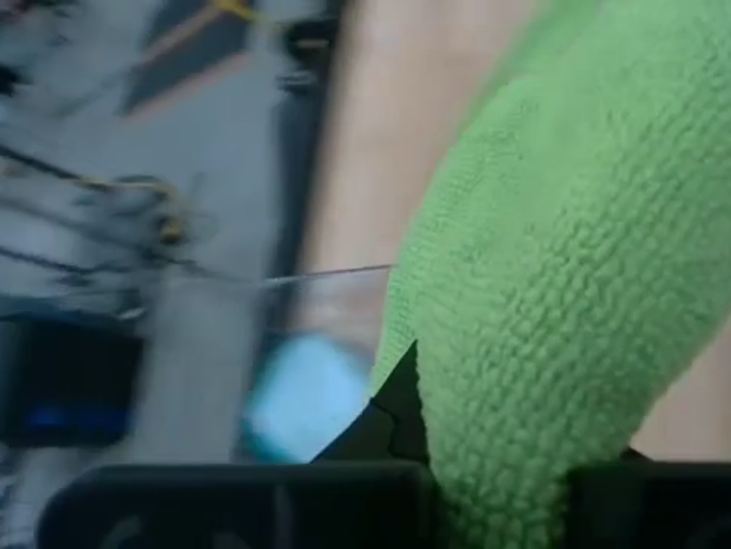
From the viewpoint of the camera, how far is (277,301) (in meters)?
0.423

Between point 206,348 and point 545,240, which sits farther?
point 206,348

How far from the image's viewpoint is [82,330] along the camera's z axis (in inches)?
85.43

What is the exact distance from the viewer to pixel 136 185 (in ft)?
9.430

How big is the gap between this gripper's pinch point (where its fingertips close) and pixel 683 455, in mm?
181

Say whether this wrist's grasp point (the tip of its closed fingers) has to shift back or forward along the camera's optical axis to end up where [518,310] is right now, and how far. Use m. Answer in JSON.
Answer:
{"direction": "back", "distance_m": 0.044}

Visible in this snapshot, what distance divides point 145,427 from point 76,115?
302.8 centimetres

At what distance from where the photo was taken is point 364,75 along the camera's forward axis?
0.460 metres

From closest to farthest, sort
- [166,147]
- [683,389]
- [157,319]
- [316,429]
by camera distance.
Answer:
[683,389], [316,429], [157,319], [166,147]

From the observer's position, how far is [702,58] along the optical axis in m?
0.065

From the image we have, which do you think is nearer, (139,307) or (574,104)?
(574,104)

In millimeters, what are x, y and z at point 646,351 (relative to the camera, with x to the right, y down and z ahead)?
(36, 10, 60)

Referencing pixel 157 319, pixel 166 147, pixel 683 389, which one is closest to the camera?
pixel 683 389

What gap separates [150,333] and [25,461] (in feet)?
2.751

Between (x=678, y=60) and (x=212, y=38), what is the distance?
10.780 ft

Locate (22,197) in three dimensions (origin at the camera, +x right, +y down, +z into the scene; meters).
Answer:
(-2.029, -0.455, 3.060)

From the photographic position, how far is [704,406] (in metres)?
0.217

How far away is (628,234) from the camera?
0.202ft

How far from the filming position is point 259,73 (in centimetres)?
244.4

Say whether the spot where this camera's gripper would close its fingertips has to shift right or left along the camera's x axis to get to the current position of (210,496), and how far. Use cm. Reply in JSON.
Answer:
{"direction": "left", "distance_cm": 2.9}

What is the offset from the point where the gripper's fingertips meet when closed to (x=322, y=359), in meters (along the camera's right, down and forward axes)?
(-0.047, 0.038, 0.230)

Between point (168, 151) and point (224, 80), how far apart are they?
0.529m

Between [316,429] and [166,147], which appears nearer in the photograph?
[316,429]

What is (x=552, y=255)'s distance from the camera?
65 mm

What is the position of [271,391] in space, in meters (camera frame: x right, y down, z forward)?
(-0.066, 0.083, 0.357)

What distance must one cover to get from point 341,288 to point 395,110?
0.158 metres

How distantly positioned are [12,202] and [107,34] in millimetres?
1996
